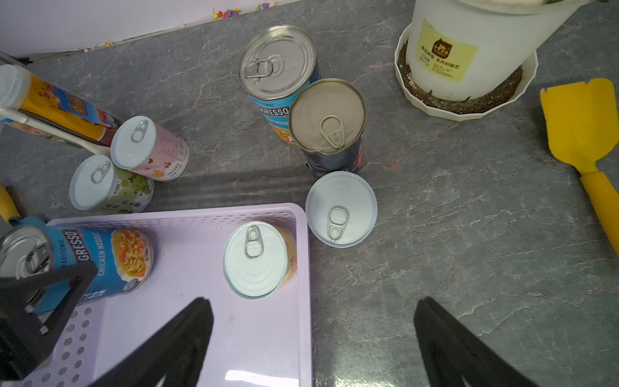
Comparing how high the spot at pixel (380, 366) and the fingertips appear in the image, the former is lower.
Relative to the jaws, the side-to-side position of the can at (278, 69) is 3.5 cm left.
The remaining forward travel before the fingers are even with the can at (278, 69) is 19.2 cm.
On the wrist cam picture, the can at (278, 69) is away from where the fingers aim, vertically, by 9.1 cm up.
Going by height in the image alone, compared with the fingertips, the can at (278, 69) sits higher.
